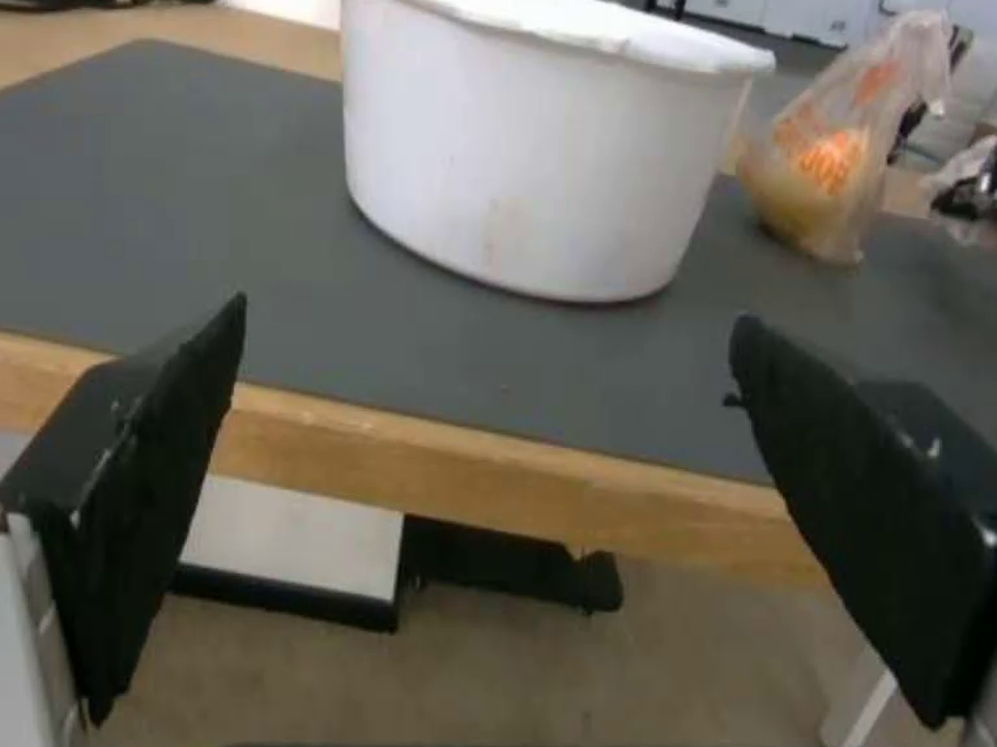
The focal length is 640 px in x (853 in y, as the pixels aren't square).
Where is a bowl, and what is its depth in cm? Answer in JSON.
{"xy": [535, 143], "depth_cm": 26.8}
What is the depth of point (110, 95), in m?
0.410
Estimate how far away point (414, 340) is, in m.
0.251
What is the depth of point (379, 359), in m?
0.235
